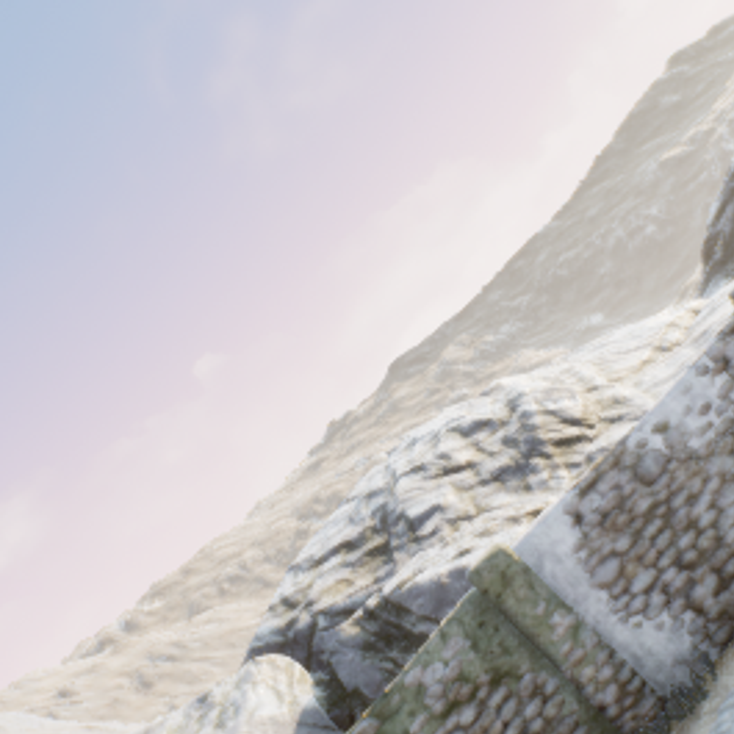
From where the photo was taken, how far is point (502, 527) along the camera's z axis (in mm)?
15973

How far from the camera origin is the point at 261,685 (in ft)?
54.4

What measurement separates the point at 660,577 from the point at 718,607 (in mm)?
884

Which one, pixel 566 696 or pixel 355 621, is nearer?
pixel 566 696

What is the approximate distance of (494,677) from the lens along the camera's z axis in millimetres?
11950

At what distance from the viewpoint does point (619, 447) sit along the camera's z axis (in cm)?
1260

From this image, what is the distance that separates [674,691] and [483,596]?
278 cm

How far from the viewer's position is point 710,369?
12.8 metres

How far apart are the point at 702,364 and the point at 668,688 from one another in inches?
181

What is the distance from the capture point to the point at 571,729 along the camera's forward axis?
38.6 feet

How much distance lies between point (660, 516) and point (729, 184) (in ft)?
74.4

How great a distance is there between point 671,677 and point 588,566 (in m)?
1.82

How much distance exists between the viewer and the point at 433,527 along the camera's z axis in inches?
771

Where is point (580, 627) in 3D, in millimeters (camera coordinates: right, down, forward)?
(2939, 3549, 11909)

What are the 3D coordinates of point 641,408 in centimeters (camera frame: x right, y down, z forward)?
(604, 92, 1901)

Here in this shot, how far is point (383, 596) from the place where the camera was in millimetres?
15591

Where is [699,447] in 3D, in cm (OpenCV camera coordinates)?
(483, 117, 1253)

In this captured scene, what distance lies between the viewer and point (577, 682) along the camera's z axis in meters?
11.8

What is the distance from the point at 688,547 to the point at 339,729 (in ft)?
23.0
